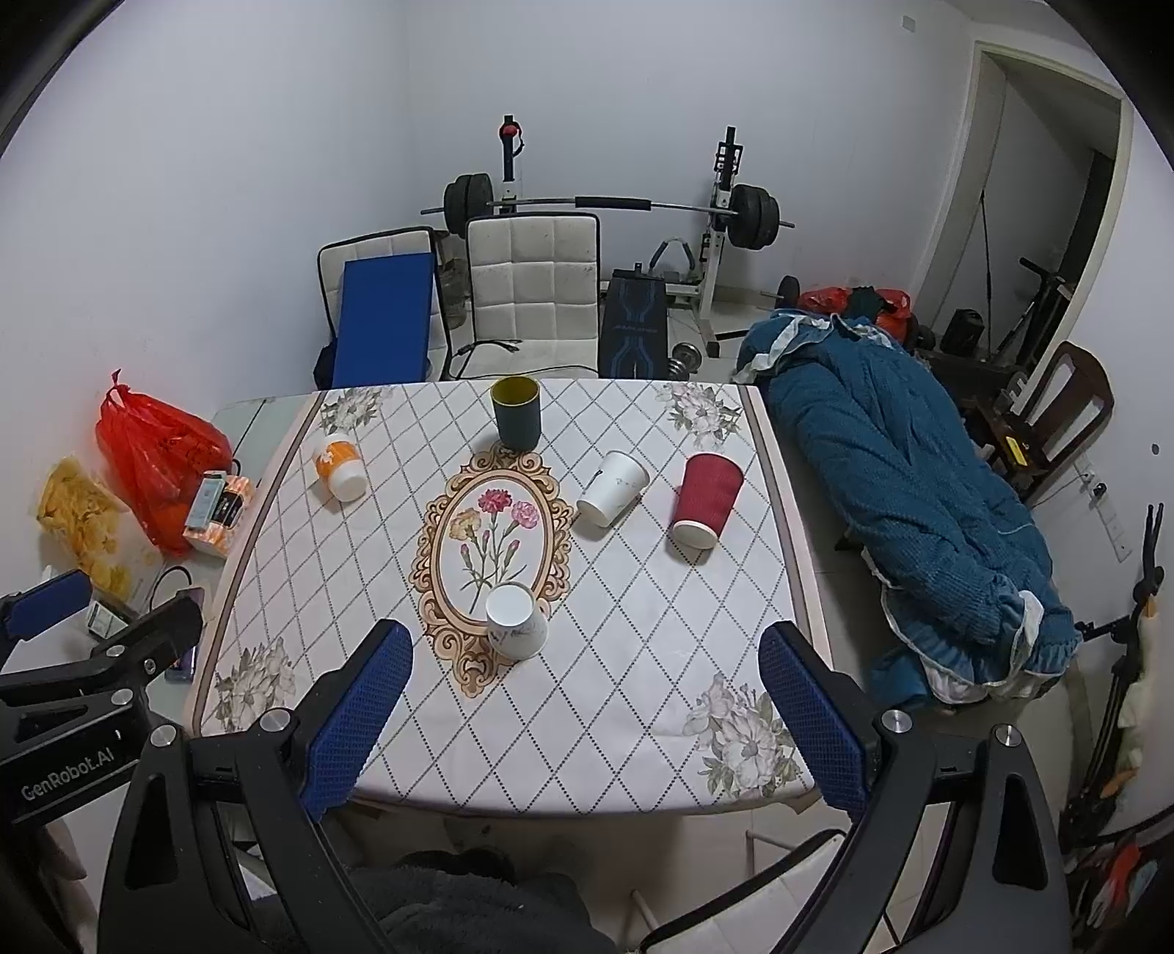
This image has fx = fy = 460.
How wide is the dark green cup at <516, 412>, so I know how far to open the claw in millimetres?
68
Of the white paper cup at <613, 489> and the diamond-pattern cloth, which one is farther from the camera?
white paper cup
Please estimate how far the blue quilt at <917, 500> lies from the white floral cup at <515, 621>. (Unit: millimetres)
1288
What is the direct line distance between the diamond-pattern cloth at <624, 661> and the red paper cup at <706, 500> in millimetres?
244
